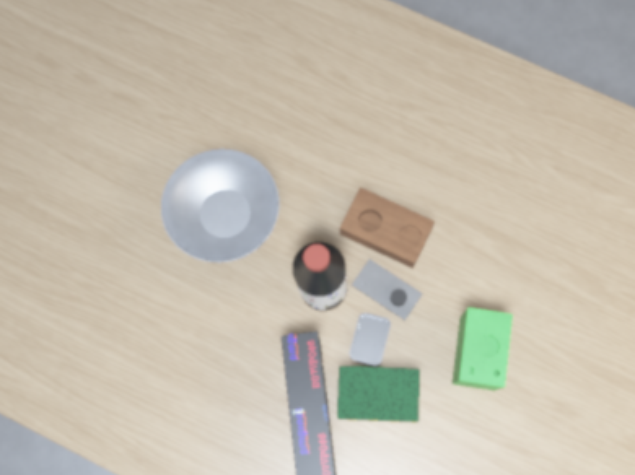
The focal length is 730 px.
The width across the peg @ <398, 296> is 1 in.
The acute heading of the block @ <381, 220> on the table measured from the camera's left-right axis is 27 degrees.
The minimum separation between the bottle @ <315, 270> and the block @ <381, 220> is 2 in.
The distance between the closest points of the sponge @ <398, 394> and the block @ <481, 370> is 2 in.
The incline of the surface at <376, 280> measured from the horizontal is 0 degrees.
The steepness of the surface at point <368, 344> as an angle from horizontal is 0 degrees.
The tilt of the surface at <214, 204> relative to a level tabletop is 1 degree.
